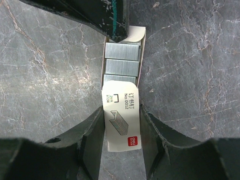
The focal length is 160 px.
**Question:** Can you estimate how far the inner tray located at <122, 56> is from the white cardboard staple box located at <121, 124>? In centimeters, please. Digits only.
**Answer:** 5.6

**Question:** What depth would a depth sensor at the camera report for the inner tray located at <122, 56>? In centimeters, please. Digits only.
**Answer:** 13.1

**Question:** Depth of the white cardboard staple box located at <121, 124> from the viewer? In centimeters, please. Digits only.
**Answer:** 13.7

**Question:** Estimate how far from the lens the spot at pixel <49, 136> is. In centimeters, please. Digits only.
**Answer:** 16.1

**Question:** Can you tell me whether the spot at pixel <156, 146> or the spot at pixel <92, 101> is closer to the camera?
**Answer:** spot at pixel <156, 146>

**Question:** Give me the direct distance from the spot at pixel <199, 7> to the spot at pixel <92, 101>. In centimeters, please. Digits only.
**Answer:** 12.3

